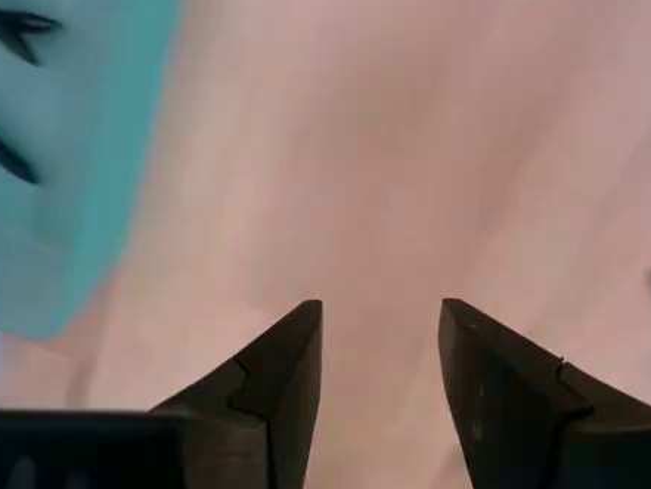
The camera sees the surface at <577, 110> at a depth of 23.7 cm.
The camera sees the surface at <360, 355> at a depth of 29.8 cm.
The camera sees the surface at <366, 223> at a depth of 26.6 cm.
